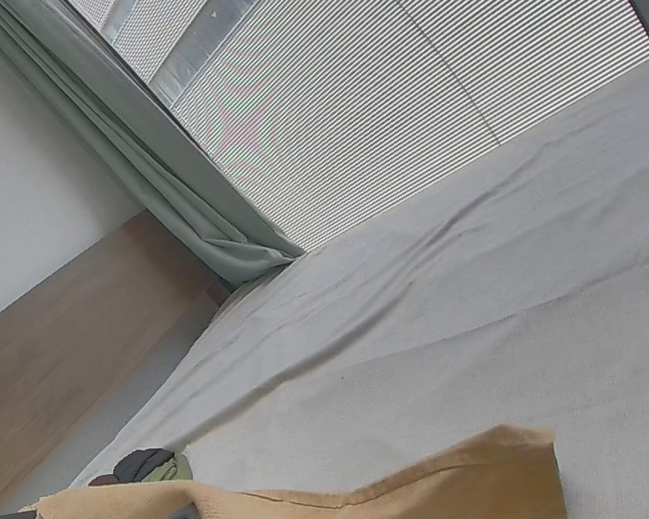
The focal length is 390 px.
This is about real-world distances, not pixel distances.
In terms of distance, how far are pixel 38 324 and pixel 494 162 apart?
4.152 ft

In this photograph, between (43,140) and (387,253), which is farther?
(43,140)

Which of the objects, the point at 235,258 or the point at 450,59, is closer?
the point at 450,59

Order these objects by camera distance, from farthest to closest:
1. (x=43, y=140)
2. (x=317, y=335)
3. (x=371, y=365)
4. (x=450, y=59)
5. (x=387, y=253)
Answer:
(x=43, y=140)
(x=450, y=59)
(x=387, y=253)
(x=317, y=335)
(x=371, y=365)

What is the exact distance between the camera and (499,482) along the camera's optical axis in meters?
0.232

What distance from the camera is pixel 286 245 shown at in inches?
53.64

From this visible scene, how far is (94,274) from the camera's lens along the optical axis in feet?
3.692

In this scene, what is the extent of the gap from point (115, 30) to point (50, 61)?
0.272 meters

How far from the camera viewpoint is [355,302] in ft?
2.457

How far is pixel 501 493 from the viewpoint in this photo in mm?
227

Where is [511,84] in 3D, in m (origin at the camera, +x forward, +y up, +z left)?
(1.015, 0.459, -0.511)

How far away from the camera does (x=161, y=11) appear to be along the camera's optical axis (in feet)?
3.820

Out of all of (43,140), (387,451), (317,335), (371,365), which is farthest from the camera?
(43,140)

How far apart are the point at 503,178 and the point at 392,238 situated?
0.269m

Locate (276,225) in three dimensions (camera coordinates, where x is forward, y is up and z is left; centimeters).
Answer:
(138.4, 12.1, 16.5)

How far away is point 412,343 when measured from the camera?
20.40 inches

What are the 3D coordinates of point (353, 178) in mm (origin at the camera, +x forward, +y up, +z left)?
(1251, 251, -95)

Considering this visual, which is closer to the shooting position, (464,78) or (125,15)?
(464,78)

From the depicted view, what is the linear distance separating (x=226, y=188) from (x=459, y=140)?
739 mm

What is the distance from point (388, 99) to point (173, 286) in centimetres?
93.8

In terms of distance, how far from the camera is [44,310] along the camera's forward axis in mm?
947

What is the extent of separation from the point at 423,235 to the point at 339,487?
21.92 inches

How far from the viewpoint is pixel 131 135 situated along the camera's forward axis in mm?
1236
